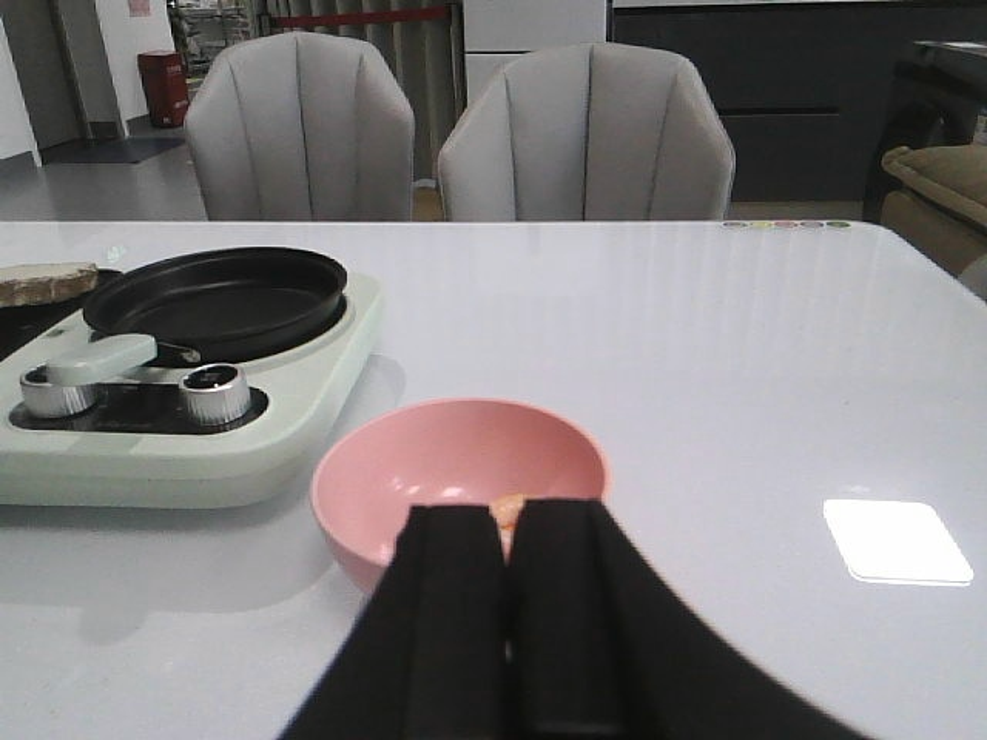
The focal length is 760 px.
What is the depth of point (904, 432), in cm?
46.9
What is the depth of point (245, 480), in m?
0.368
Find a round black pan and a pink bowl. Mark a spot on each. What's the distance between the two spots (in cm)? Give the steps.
Round black pan: at (241, 304), depth: about 53.4 cm
Pink bowl: at (451, 450), depth: about 39.0 cm
Offset across the image: about 17.6 cm
Depth offset = 53.4 - 39.0 = 14.4 cm
Straight-line distance = sqrt(offset across the image^2 + depth offset^2) = sqrt(17.6^2 + 14.4^2) = 22.7 cm
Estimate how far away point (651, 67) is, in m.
1.260
